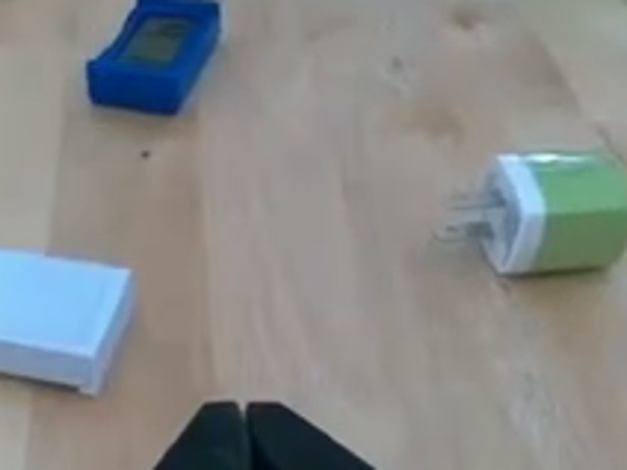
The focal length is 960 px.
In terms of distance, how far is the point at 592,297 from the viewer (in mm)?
285

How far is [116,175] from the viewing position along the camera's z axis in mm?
312

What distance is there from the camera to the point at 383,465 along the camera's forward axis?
9.09 inches

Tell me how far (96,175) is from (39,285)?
0.246 ft

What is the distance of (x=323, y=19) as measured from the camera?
40.8 centimetres

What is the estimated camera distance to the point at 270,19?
0.406 metres

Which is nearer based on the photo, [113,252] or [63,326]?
[63,326]

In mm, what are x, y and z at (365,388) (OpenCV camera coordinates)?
(12, 39, 249)

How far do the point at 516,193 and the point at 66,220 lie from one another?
5.20 inches

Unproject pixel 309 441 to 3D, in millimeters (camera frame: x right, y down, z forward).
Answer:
(-1, 20, 94)

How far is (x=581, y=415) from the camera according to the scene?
24.9 centimetres

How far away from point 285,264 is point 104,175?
0.236 ft

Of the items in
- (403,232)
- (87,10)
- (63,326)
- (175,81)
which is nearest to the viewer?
(63,326)

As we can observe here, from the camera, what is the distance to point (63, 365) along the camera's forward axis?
231 mm

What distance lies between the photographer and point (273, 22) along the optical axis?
15.89 inches

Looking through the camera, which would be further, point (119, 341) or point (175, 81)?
point (175, 81)

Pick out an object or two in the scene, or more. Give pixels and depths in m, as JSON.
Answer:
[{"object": "green-and-white plug", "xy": [551, 214], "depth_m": 0.271}, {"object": "white block", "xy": [7, 311], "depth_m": 0.236}]

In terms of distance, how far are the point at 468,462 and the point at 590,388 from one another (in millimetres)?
42
